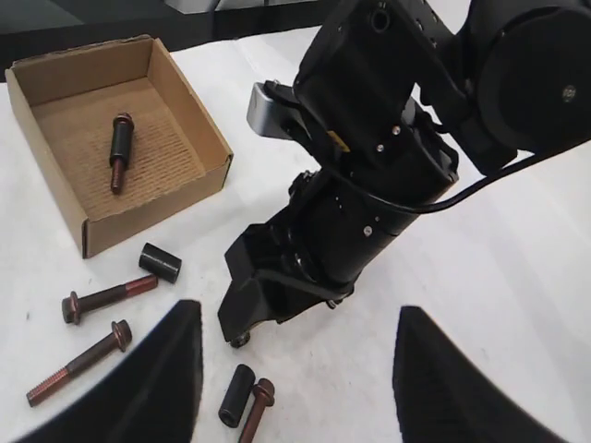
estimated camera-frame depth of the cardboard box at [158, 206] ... 35.7 cm
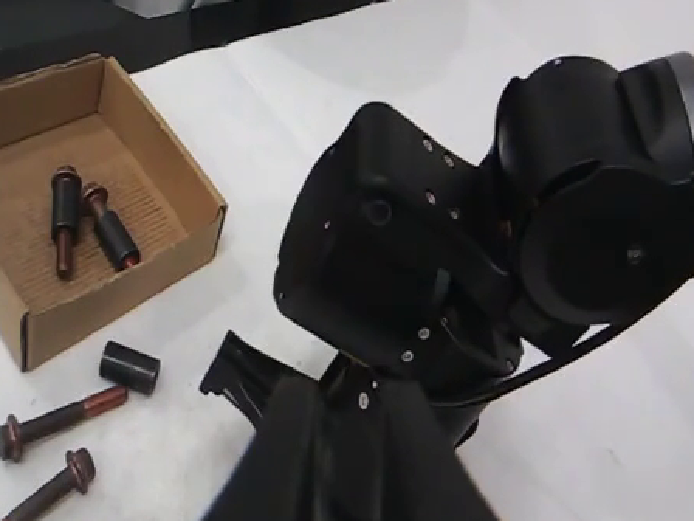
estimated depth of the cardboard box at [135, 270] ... 42.8 cm
